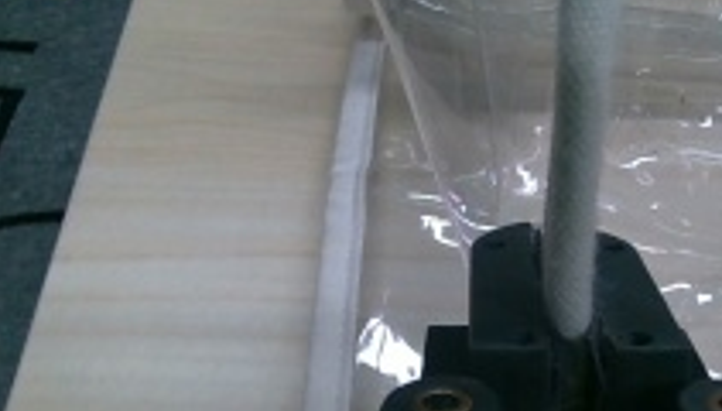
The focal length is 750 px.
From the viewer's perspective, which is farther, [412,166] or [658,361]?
[412,166]

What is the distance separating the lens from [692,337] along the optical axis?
0.602 feet

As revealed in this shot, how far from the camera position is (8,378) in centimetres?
86.9

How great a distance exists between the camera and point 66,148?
41.52 inches

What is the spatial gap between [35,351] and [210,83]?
0.093 meters

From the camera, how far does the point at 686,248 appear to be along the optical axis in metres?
0.200

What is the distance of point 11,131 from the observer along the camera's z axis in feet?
3.528

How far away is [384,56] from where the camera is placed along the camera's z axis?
246mm

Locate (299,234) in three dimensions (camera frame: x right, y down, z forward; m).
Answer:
(-0.016, 0.008, 0.207)

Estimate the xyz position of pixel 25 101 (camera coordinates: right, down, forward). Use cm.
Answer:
(-44.6, -13.9, 110.8)

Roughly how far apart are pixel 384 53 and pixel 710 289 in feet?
0.413

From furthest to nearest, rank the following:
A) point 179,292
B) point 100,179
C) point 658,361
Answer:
point 100,179 > point 179,292 > point 658,361

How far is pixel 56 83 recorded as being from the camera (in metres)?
1.127

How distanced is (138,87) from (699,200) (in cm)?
17.2

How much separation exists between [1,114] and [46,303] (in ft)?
3.246

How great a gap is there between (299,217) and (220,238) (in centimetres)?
2.1

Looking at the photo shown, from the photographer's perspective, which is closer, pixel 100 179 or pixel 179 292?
pixel 179 292

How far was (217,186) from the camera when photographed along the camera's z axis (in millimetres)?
218

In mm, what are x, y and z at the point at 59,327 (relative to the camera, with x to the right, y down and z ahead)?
(-72, 30, 195)

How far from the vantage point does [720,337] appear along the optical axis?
183 millimetres

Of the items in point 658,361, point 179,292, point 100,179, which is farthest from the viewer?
point 100,179

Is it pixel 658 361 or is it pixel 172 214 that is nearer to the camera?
pixel 658 361
